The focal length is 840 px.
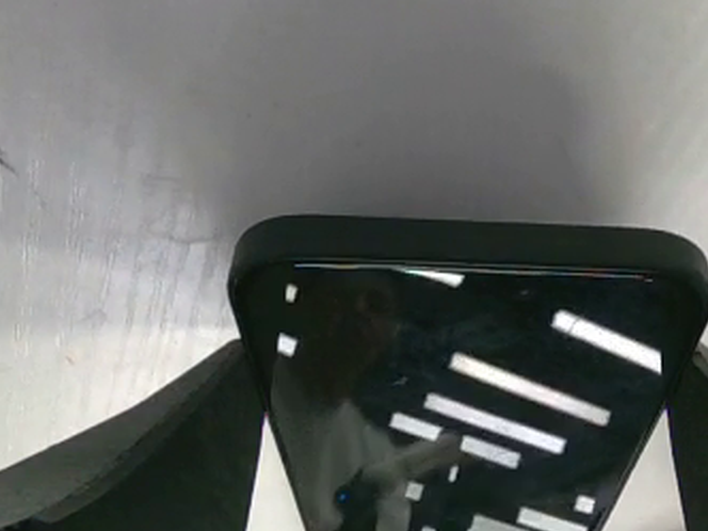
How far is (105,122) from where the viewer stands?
0.127 meters

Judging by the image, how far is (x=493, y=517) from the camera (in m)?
0.167

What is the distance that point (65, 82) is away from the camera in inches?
4.78

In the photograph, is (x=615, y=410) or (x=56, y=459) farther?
(x=615, y=410)

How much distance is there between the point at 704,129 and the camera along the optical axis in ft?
0.449

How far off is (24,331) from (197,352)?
30mm

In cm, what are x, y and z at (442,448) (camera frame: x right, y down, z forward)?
(1.6, 3.3, 14.9)

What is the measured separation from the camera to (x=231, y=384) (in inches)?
5.08

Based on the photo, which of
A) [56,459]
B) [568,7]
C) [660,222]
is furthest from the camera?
[660,222]

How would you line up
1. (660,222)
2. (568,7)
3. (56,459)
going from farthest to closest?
(660,222), (568,7), (56,459)

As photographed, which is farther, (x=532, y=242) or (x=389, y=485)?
(x=389, y=485)

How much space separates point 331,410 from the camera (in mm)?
142

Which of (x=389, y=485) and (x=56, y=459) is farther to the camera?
(x=389, y=485)

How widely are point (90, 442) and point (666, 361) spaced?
0.268 ft

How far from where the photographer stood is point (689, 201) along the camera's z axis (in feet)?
0.489

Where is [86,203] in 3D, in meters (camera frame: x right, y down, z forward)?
(-0.041, -0.010, 0.137)

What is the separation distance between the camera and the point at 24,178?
0.435 ft

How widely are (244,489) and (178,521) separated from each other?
0.095ft

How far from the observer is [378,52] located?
122mm

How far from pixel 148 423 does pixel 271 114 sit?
0.048 m

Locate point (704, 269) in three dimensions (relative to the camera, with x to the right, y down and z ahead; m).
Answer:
(0.050, 0.001, 0.115)

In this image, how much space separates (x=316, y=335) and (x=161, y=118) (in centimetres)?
3.9

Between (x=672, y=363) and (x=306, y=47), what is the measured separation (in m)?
0.073
